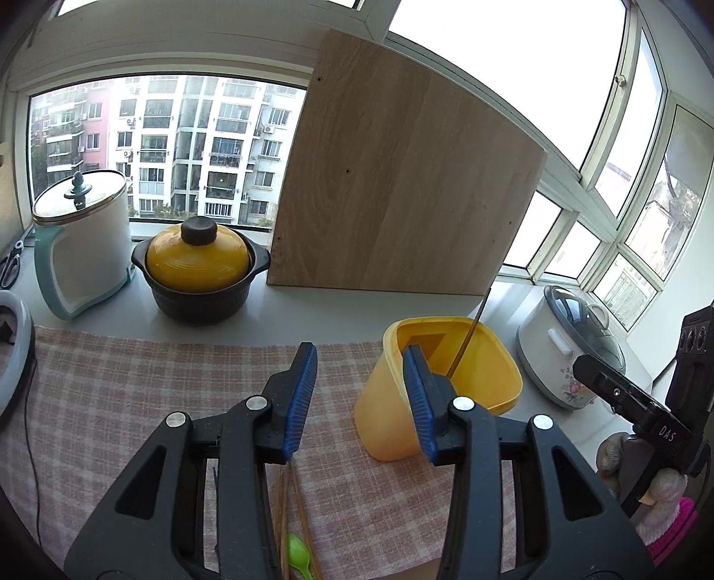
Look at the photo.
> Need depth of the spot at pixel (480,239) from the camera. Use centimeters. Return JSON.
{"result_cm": 55.6}
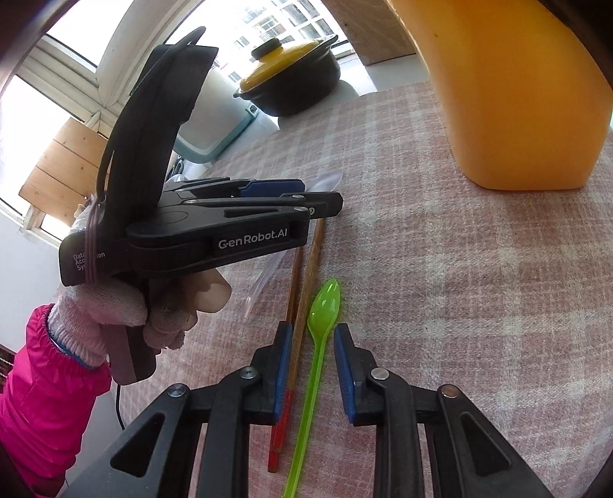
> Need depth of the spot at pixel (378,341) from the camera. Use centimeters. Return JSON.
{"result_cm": 12.6}
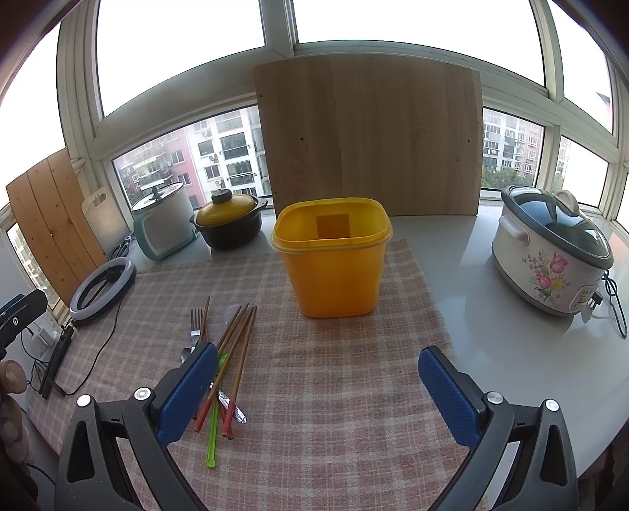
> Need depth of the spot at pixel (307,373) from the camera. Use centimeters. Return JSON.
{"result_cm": 29.0}
